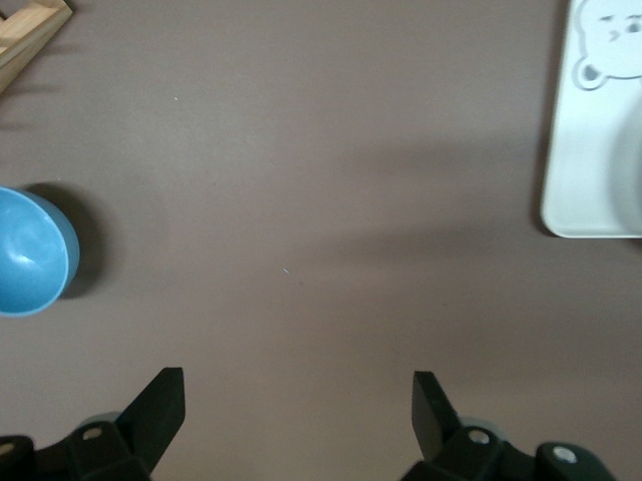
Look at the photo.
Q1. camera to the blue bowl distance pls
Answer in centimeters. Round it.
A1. 43 cm

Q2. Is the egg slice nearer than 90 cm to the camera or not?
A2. This photo doesn't show any egg slice.

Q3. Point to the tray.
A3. (592, 150)

